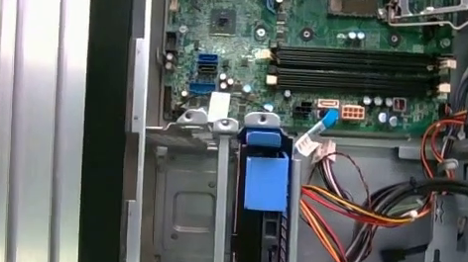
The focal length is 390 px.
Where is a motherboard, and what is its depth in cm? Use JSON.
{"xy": [304, 24], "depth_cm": 33.4}
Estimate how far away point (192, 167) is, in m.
0.348
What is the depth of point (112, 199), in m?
0.178
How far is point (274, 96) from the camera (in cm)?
33.3
